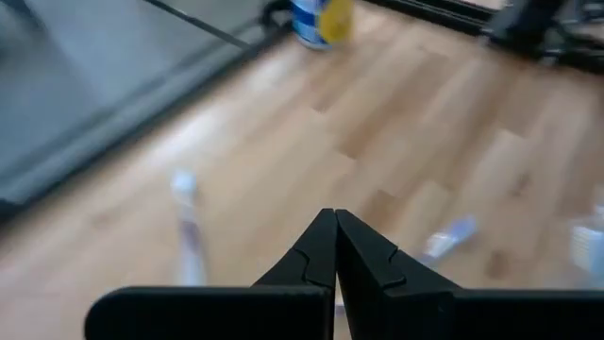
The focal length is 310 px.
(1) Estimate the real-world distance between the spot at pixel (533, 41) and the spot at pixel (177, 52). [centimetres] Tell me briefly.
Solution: Roughly 211.5 cm.
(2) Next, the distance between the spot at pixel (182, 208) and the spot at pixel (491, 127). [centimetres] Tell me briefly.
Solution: Just about 44.4 cm.
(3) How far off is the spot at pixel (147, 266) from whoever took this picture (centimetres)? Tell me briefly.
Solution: The camera is 34.4 cm from the spot at pixel (147, 266).
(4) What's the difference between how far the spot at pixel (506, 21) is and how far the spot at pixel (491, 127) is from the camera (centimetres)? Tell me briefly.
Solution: That's about 9.6 cm.
